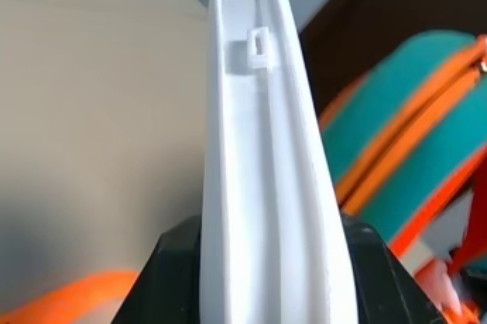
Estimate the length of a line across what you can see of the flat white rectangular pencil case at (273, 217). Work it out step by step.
Physical size ≈ 2.3 cm
Edges: (202, 221), (339, 214)
Apparent size = √((339 - 202)² + (221 - 214)²) = 137 px
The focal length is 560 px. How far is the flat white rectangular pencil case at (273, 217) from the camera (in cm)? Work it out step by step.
Depth = focal length · physical size / apparent size = 560 · 2.3 / 137 = 9.4 cm
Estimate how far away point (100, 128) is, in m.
0.435
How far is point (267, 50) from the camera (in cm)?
12.1
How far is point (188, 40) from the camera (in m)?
0.673
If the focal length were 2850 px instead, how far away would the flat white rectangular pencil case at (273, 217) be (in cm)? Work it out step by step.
Depth = focal length · physical size / apparent size = 2850 · 2.3 / 137 = 47.8 cm
